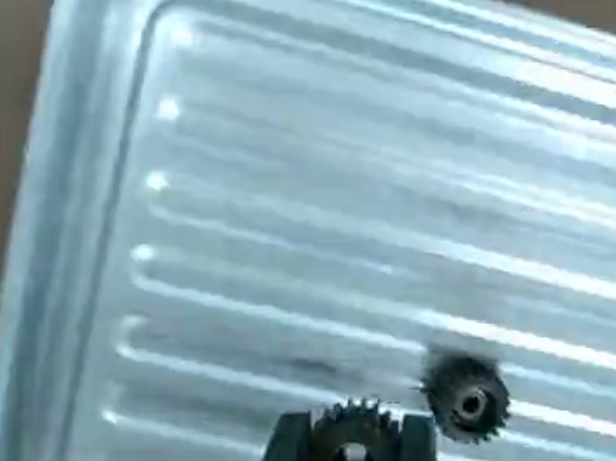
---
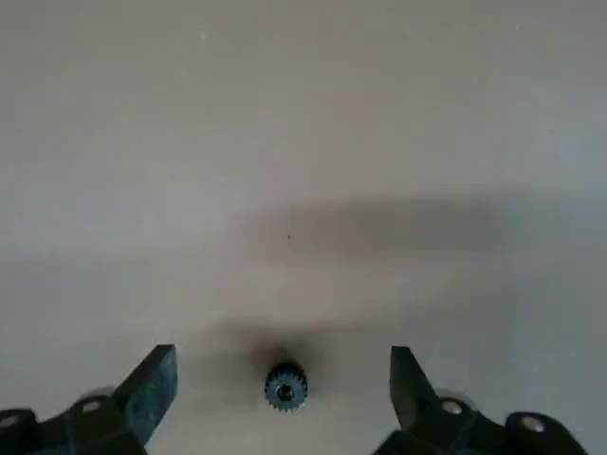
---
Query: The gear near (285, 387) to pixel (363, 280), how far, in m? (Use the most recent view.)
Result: around 0.068 meters
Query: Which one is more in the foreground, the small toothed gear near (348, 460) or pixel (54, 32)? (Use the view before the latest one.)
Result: the small toothed gear near (348, 460)
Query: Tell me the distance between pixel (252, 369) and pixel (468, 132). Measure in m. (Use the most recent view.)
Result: around 0.167 meters
